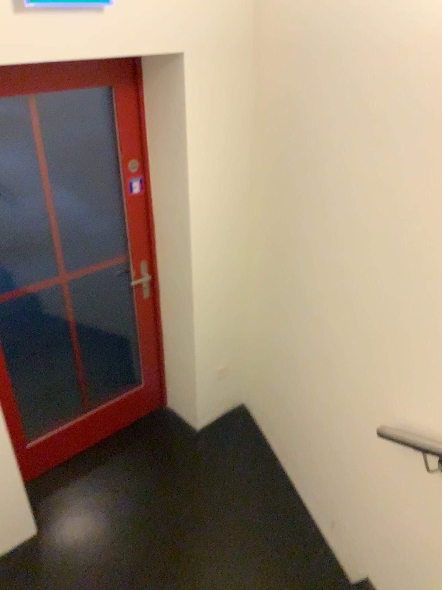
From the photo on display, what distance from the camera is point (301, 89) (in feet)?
6.26

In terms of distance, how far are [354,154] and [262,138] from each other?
0.79m

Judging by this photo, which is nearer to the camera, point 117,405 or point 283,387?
point 283,387

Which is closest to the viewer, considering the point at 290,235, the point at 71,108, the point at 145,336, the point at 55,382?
the point at 290,235

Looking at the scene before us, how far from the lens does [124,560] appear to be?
7.59 feet

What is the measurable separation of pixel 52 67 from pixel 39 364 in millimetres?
2058

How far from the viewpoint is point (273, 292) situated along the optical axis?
8.32ft

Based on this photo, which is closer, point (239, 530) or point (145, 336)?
point (239, 530)

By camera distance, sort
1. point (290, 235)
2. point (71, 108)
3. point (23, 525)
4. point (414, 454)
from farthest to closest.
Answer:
point (71, 108) > point (23, 525) > point (290, 235) > point (414, 454)

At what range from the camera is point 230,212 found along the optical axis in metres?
2.55

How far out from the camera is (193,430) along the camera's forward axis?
307 cm

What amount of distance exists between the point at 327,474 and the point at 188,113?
68.5 inches

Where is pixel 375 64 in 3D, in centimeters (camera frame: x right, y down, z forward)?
(46, -67, 148)

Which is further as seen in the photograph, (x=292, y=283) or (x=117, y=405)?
(x=117, y=405)

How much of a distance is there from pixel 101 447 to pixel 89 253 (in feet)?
4.68

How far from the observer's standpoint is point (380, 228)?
159cm

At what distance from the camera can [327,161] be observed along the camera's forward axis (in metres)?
1.83

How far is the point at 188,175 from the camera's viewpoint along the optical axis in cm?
229

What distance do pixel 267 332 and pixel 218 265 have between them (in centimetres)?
46

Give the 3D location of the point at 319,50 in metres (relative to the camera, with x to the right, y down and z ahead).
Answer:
(0.35, -0.84, 1.74)

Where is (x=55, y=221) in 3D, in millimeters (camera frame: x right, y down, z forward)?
(-1184, -483, 3557)

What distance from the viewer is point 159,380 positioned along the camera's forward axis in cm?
316

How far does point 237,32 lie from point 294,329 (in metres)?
1.35
